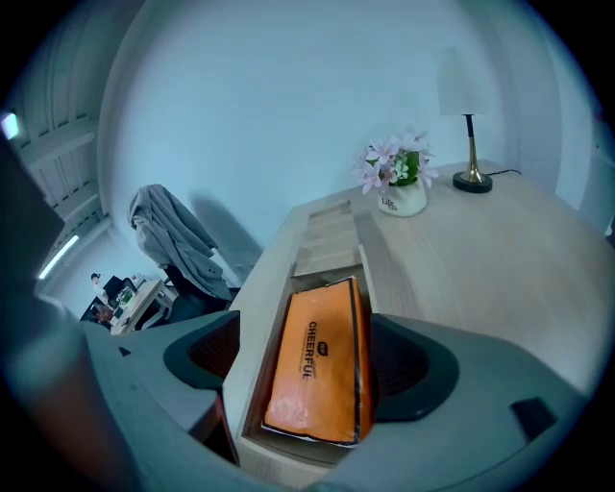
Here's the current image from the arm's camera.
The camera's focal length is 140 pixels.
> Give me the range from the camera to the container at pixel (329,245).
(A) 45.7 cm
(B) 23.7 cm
B
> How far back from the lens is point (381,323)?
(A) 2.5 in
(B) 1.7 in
A
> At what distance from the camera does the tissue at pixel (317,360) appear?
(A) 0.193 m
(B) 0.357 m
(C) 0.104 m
C
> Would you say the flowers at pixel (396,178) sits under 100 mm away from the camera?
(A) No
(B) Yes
A
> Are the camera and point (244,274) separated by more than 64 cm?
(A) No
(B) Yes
B
